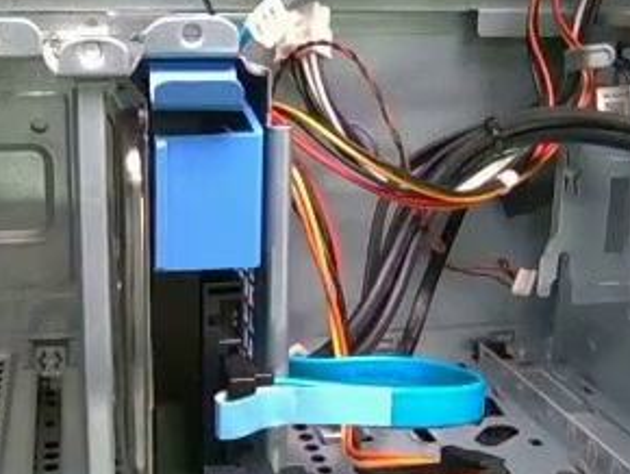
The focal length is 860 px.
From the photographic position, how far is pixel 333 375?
0.727 feet

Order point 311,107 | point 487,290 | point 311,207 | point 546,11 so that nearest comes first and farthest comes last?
1. point 311,207
2. point 311,107
3. point 546,11
4. point 487,290

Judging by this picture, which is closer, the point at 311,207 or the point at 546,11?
the point at 311,207

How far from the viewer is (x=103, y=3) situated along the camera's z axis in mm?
285

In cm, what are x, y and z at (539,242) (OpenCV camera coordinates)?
(9.1, 0.2, 36.8)

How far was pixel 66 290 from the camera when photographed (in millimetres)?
317

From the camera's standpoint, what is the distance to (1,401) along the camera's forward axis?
267mm

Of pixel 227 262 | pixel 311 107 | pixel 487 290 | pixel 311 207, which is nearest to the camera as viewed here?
pixel 227 262

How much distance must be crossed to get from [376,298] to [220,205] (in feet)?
0.40

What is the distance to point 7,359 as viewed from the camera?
0.979 feet

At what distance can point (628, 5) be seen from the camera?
31.5 cm

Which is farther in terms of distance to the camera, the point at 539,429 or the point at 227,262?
the point at 539,429

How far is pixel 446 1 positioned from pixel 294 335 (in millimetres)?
140

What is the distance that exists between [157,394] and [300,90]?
0.15 meters

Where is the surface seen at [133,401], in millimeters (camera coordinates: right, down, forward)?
(-38, 34, 178)

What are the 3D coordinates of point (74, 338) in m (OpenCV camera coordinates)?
(-0.091, 0.038, 0.320)

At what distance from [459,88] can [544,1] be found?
4.4cm

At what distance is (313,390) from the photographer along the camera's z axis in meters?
0.17

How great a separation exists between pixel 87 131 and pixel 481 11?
209 millimetres

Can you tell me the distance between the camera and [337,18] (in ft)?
1.03

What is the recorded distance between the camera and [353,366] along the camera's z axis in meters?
0.23

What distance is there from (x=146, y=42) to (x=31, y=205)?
0.570 feet

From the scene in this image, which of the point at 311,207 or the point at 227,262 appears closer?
the point at 227,262
